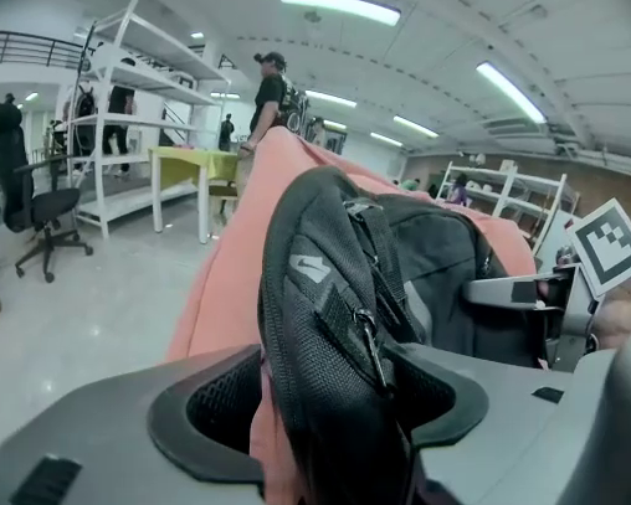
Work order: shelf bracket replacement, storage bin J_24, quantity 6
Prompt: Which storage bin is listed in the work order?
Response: The work order lists storage bin J_24.

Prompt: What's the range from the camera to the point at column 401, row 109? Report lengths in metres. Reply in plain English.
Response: The depth is 3.894 m.

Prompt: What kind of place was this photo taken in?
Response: A large, bright indoor workspace

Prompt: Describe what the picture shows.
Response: A wide-angle view shows a gripper around a dark bag against pink fabric, with white shelves, a table with a yellow-green cover and a person in a cap in the room behind.

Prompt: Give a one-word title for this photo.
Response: Backpack

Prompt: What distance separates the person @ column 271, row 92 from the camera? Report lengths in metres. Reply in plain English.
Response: The person @ column 271, row 92 sits about 1.171 m away.

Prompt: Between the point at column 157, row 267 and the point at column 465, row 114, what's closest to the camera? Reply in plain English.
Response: The point at column 157, row 267 sits closer.

